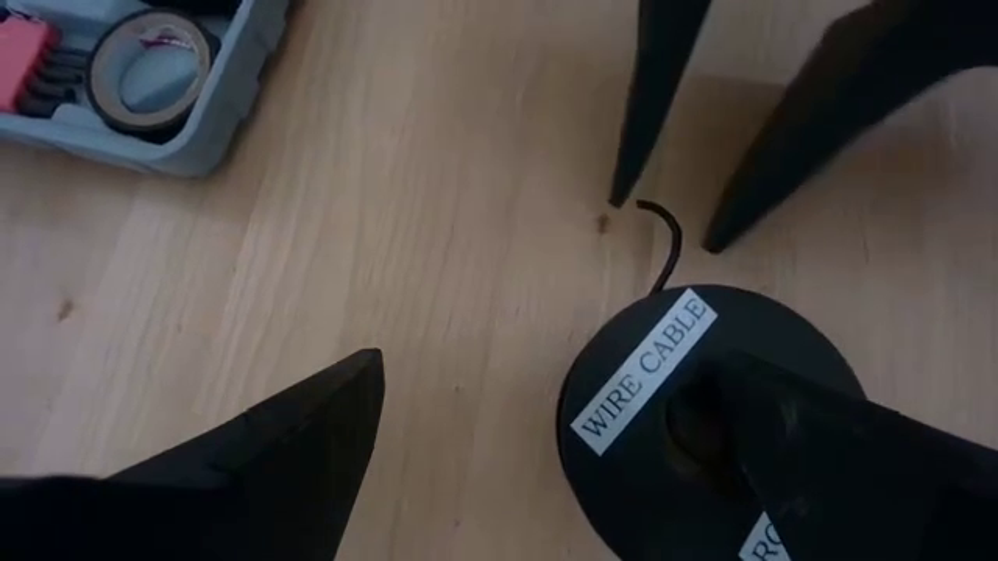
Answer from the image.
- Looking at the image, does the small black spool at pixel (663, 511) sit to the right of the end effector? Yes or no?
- yes
